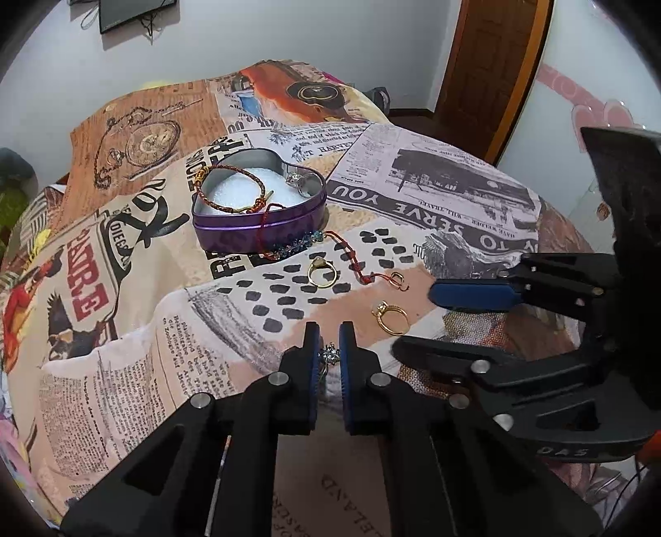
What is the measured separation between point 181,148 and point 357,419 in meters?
0.50

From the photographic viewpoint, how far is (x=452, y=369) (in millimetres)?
92

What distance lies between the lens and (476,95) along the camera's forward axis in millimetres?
1320

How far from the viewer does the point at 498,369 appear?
7.6 cm

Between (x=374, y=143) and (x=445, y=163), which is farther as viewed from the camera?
(x=374, y=143)

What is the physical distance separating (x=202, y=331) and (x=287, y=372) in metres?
0.07

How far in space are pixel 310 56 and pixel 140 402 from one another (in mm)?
1662

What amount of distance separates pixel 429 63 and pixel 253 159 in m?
2.14

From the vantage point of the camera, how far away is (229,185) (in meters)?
0.19

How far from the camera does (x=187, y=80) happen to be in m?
0.89

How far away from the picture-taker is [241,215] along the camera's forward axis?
0.505 ft

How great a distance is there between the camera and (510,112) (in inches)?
29.55

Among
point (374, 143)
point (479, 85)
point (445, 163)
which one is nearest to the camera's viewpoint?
point (445, 163)

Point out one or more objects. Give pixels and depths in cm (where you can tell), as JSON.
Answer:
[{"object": "silver ring", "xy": [303, 180]}, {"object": "tin", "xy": [256, 229], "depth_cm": 16.2}, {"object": "pale stone", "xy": [329, 356], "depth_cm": 12.3}, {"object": "blue bead chain", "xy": [298, 244]}, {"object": "braided bracelet", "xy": [231, 190]}, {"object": "wooden door", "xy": [488, 62]}]

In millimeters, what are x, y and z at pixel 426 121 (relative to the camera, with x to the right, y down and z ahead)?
(819, -1247, 1811)

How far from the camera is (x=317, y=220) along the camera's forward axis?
0.608 feet

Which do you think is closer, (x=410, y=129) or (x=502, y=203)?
(x=502, y=203)

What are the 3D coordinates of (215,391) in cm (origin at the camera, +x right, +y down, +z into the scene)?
(-5.8, 6.3, 10.7)
